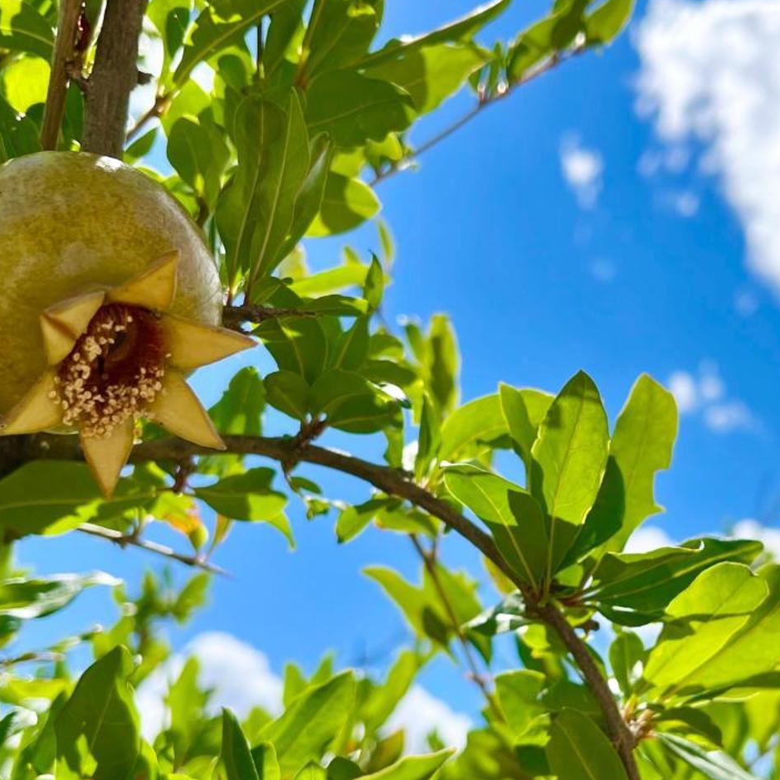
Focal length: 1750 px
Give me the range from the camera to the unripe green pomegranate at column 74, row 301. (Unit: mm) Looks like 344 mm.
depth of the spot at column 733, row 637
(Unit: mm) The spot at column 733, row 637 sits about 460 mm away.
closer one? the curved branch at column 419, row 500 / the dark brown flower center The dark brown flower center is the nearer one.
Let me check the distance from the curved branch at column 419, row 500 to the unripe green pomegranate at column 74, row 301. (Unit: mm) They're about 134 mm apart.
please estimate depth for the spot at column 673, row 602
(Unit: mm) That's 455 mm.
Let me check the distance from the dark brown flower center at column 112, row 369 to the spot at column 733, row 637. (Unit: mm) Just about 178 mm.
From this vantage point, how far off is the spot at column 337, row 397? (Unit: mm) About 469 mm.
So how far away from us is the spot at column 710, row 588 in this picture? (Unit: mm) Around 442 mm.
